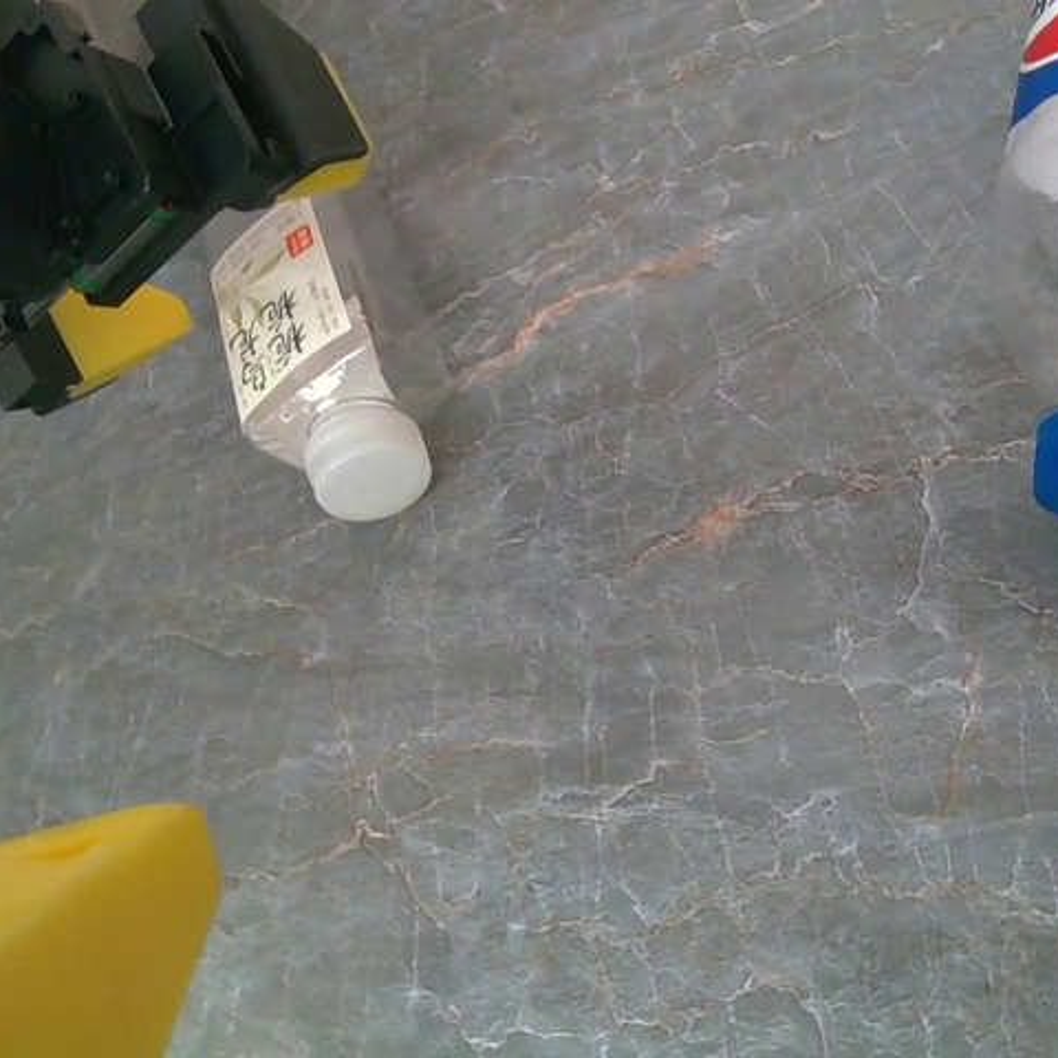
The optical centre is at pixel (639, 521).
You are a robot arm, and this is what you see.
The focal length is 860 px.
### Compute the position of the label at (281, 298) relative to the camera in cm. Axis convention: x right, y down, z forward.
(-12.9, -8.0, 30.8)

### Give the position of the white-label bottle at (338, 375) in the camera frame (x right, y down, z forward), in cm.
(-10.1, -4.9, 28.9)

